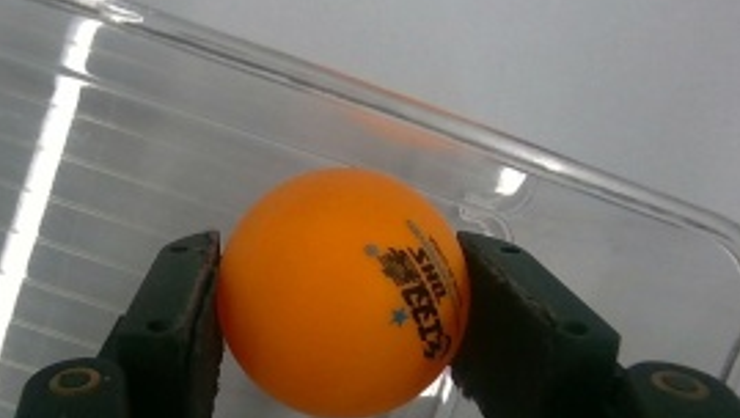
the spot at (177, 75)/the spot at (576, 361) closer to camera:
The spot at (576, 361).
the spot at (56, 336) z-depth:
139 mm.
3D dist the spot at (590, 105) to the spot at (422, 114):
42 mm.
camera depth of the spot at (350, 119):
148 mm.
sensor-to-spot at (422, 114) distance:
151 mm.
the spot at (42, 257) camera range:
138 mm.
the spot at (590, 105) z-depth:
157 mm.
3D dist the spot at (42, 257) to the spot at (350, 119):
83 mm.
